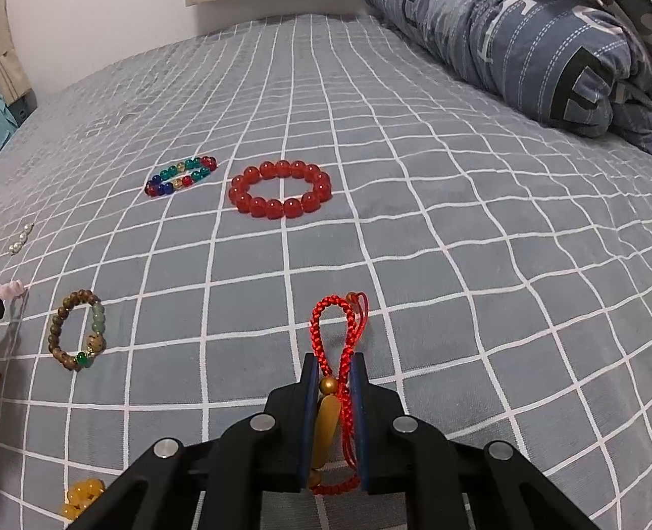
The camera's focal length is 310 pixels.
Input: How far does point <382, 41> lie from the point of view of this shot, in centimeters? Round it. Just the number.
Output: 67
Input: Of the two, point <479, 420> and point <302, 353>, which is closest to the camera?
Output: point <479, 420>
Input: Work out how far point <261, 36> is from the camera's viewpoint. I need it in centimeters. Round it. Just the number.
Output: 72
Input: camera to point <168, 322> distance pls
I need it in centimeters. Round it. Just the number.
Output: 17
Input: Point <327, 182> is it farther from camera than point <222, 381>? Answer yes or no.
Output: yes
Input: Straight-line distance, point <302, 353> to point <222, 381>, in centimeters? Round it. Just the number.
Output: 4
